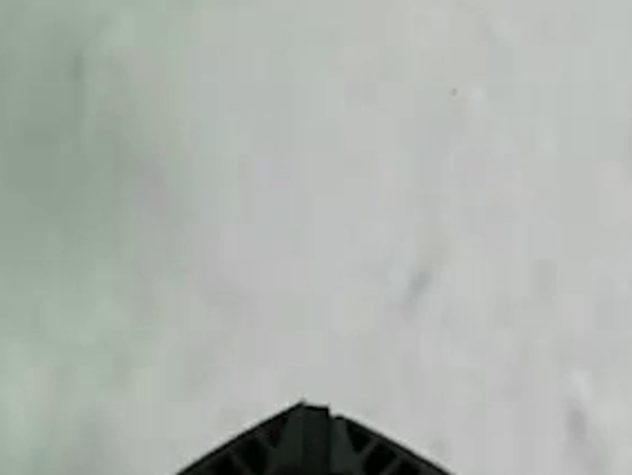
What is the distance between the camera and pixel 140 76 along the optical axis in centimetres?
17.3

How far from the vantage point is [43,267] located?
0.577ft

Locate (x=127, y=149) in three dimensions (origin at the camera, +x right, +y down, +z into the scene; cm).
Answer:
(-3.2, -1.5, 17.4)

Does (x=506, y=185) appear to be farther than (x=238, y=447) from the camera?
Yes

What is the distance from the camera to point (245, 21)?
17.1 centimetres

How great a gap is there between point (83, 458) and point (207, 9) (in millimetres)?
80

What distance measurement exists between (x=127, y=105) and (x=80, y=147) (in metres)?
0.011

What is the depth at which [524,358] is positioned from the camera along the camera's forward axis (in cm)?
17.3

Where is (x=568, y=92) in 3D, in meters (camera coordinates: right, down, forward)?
(0.043, -0.025, 0.169)

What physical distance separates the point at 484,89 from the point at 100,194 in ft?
0.222

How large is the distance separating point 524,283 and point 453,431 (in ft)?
0.096

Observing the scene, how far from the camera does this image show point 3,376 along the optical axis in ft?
0.582

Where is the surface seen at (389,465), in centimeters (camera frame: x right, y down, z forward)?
(0.9, 2.8, 12.1)

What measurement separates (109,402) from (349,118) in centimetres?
6.5

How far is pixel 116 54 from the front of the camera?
0.566 ft

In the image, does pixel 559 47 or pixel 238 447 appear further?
pixel 559 47

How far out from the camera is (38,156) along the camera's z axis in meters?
0.174

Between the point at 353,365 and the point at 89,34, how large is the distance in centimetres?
7.1

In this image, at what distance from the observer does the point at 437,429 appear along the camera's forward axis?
17.5 cm

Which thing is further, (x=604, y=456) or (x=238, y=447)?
(x=604, y=456)

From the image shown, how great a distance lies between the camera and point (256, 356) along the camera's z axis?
17.5 cm
